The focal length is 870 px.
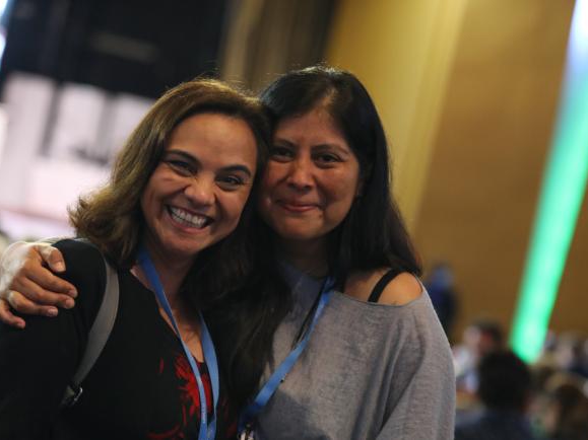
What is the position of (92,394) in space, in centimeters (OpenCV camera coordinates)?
(-36, 31, 155)

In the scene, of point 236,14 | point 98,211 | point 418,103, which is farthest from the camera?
point 236,14

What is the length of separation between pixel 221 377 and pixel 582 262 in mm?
8085

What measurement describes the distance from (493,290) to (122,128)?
160 inches

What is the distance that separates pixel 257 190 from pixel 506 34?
637cm

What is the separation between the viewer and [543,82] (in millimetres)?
7967

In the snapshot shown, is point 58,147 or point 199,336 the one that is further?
point 58,147

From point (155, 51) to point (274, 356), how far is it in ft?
25.3

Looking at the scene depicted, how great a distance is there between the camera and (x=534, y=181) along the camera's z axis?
8.05 metres

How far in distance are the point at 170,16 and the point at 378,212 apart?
7.71 m

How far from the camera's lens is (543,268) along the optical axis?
879cm

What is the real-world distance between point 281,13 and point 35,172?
2930 millimetres

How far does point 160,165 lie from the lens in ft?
5.66

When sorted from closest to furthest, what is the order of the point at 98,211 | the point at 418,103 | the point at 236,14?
the point at 98,211 < the point at 418,103 < the point at 236,14

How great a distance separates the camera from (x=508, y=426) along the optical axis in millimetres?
3551

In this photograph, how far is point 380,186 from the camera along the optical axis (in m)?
2.01

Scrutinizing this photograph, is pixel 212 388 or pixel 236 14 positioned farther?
pixel 236 14

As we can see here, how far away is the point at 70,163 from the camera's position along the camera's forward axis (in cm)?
885

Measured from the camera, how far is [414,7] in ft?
23.7

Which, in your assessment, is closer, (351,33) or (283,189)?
(283,189)

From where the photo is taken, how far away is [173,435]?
5.31 feet

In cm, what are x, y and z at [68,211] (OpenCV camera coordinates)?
(-45, -2, 174)

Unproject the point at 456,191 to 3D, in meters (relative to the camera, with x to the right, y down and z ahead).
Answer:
(1.47, -0.26, 7.85)
